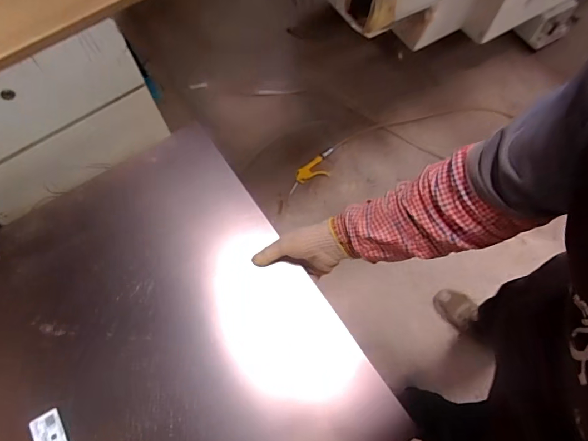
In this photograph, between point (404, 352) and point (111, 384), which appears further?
point (404, 352)

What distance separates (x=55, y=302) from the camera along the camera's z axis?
2.010 feet

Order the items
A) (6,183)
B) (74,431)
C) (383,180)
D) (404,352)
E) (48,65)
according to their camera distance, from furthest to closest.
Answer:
1. (383,180)
2. (404,352)
3. (6,183)
4. (48,65)
5. (74,431)

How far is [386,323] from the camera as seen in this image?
1258mm

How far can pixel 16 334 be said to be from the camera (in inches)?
23.32

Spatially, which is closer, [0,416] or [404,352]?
[0,416]

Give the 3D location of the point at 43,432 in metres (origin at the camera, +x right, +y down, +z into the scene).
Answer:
(-0.352, 0.298, 0.540)

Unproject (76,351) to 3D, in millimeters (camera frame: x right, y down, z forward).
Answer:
(-329, 199, 589)

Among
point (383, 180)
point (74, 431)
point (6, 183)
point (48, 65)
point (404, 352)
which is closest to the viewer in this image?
point (74, 431)

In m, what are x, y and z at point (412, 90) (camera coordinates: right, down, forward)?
(0.443, -0.485, 1.516)

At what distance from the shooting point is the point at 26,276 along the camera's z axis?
0.625 meters

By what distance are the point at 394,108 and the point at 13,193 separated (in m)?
1.236

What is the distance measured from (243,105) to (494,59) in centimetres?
94.4

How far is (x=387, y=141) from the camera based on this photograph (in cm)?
145.9

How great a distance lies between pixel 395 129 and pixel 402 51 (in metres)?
0.314

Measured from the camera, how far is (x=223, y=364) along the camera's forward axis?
0.603 metres

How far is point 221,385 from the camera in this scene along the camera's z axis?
58.7cm

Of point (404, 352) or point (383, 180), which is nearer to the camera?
point (404, 352)

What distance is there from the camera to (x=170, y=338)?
1.978 ft

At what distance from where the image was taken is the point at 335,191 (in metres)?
1.396

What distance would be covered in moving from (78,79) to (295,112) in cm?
94.4

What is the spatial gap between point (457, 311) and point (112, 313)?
0.976m

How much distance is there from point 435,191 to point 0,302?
25.93 inches
